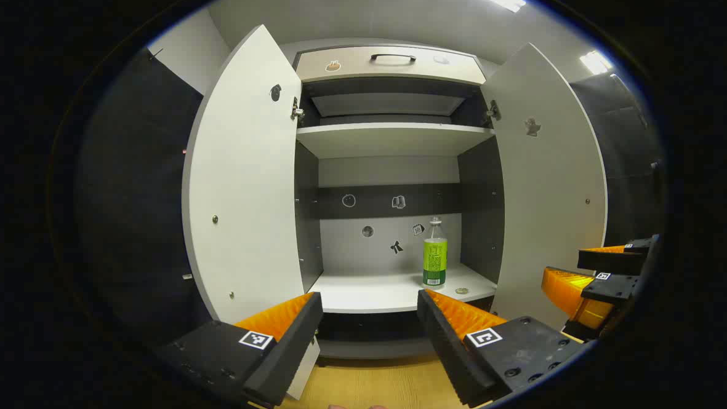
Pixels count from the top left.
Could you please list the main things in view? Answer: An open white cabinet with a drawer, a green-labelled bottle, a small round object, some stickers and orange-and-black gripper parts are in view.
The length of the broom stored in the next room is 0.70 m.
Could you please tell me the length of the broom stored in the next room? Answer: 0.70 m
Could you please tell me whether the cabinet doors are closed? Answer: No, both cabinet doors are open.
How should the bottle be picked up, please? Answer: Grip its sides gently, keeping it upright.
What's the depth of the small round disc near (461, 291) in this frame? (in cm) Answer: 41.4 cm
